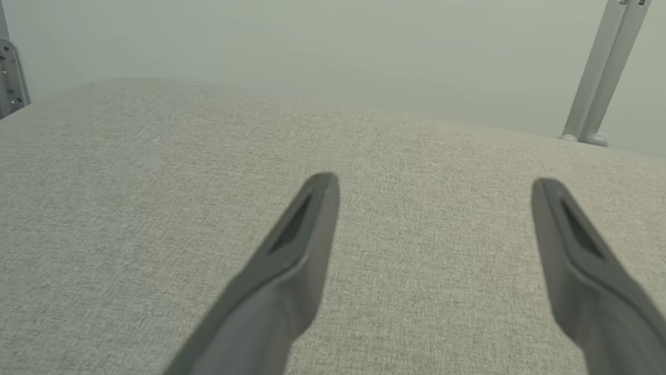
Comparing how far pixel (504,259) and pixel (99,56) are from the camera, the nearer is pixel (504,259).
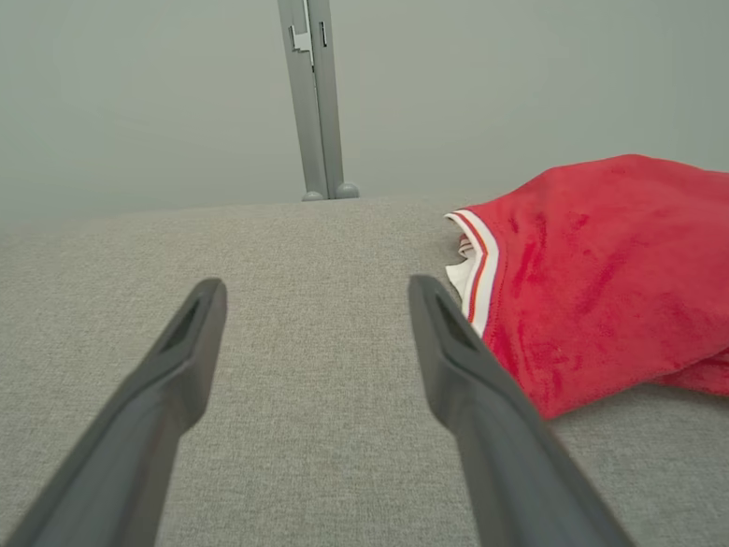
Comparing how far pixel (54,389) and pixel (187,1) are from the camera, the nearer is pixel (54,389).
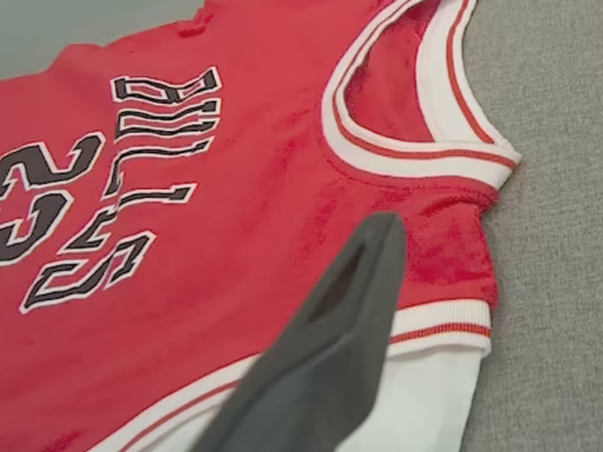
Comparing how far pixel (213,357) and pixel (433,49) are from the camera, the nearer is pixel (213,357).
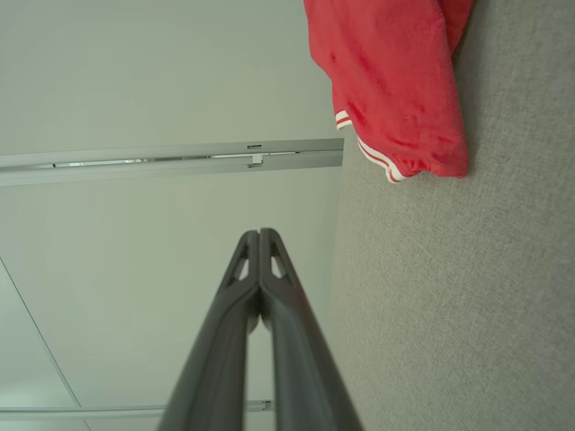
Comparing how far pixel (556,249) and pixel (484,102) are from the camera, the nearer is pixel (556,249).
